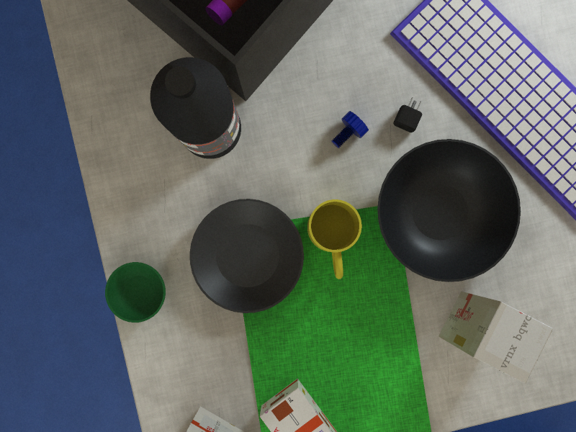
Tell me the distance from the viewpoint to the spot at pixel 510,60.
108.6 cm.
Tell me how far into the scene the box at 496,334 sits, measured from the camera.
88.1 cm.
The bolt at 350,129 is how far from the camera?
107.5 cm.
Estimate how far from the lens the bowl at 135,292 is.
108.6 cm.
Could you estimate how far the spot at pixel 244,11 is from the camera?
110.3 cm.
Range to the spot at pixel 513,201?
103.7 cm.
